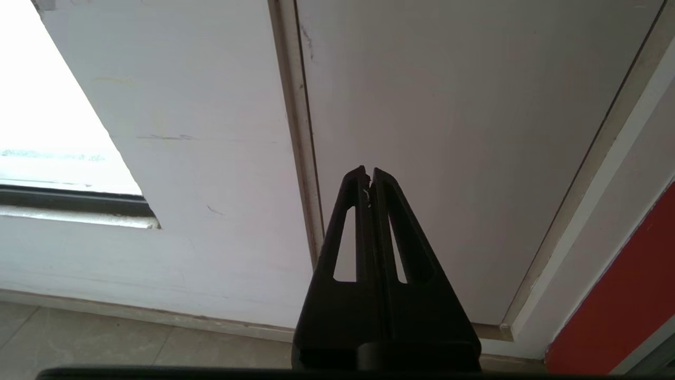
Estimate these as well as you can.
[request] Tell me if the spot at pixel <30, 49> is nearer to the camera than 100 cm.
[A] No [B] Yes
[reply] [B] Yes
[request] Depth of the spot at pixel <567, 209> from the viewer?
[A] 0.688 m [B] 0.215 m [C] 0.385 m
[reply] [A] 0.688 m
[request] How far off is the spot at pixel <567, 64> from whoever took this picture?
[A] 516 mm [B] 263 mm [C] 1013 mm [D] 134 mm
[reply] [A] 516 mm
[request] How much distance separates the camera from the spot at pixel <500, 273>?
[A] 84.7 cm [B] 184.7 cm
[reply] [A] 84.7 cm
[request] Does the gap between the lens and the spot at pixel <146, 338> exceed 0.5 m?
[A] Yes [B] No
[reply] [A] Yes
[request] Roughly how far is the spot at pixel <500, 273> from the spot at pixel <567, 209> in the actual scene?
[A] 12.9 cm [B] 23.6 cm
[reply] [B] 23.6 cm
